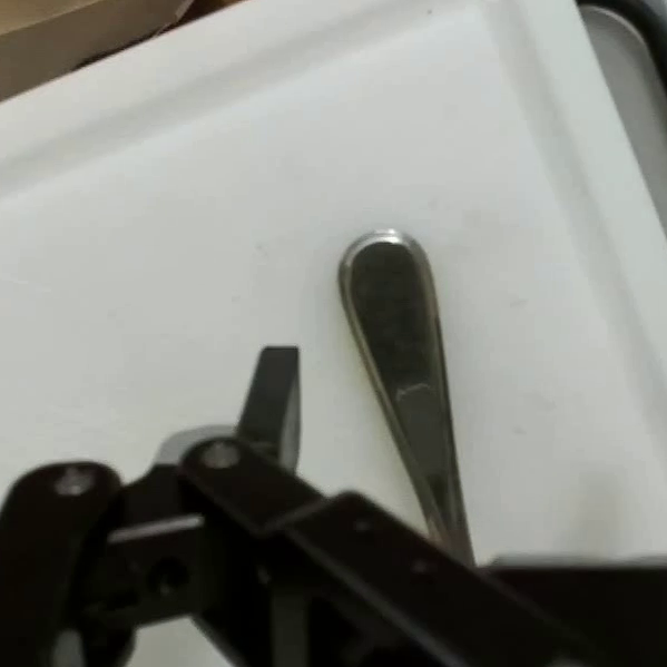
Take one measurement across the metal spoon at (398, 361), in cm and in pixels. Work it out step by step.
Actual size: about 6.9 cm
Edges: (377, 231), (425, 517)
Size in pixels = sqrt((425 - 377)^2 + (517 - 231)^2) = 290 px
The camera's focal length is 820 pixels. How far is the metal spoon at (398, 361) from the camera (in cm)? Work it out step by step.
Distance from the camera = focal length * actual size / size in pixels = 820 * 6.9 / 290 = 19.5 cm
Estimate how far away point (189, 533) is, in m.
0.112
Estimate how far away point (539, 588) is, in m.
0.090
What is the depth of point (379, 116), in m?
0.196
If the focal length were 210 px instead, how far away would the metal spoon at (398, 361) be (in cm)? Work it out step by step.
Distance from the camera = focal length * actual size / size in pixels = 210 * 6.9 / 290 = 5.0 cm
